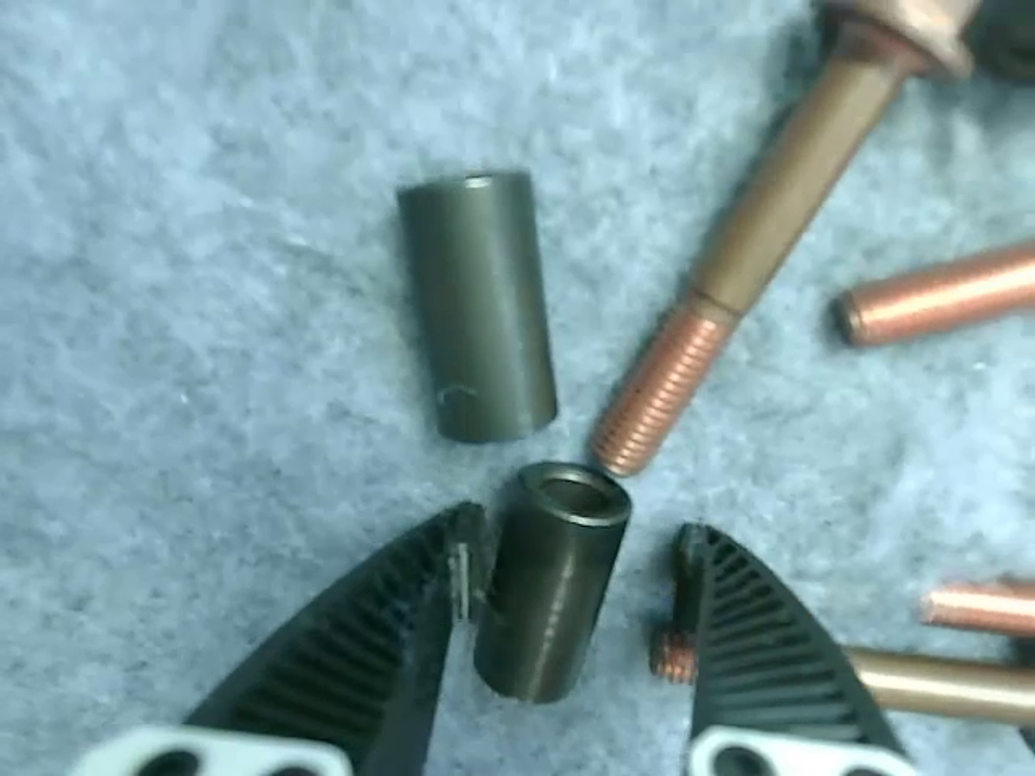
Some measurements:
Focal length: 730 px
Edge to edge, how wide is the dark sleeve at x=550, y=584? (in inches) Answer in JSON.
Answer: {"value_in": 0.7}
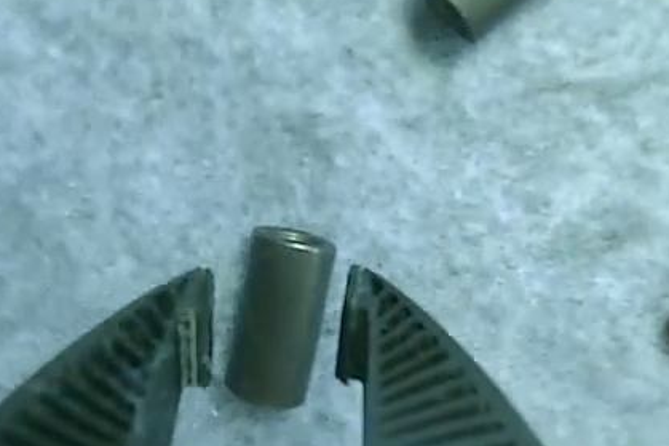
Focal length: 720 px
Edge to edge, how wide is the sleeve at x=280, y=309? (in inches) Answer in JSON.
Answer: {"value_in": 0.7}
